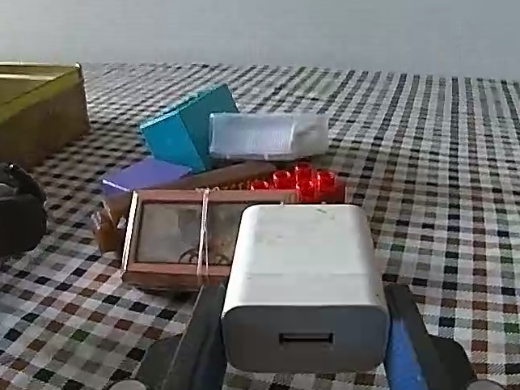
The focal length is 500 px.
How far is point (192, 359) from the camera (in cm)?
8.6
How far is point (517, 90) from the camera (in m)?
0.480
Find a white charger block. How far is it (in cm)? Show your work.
Pixel: (306, 296)
Endpoints: (226, 288), (382, 288)
Size in pixels = 382 - 226 = 156 px
Actual size ≈ 3.4 cm
Distance from the camera = focal length × actual size / size in pixels = 500 × 3.4 / 156 = 10.9 cm
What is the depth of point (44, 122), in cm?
32.0
